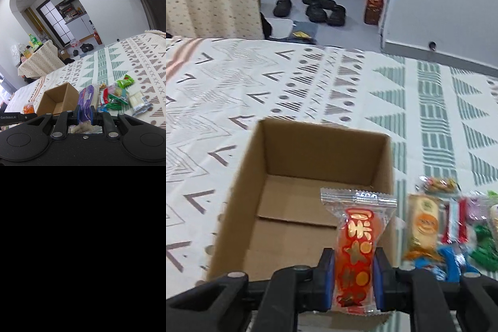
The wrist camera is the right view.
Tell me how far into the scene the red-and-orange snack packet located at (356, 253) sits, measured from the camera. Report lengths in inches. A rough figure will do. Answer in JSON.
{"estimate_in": 5}
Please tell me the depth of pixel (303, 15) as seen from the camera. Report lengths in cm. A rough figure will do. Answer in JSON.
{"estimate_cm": 184}
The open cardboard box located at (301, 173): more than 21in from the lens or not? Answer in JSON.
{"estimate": false}
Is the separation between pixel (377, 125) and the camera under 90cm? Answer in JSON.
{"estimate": true}
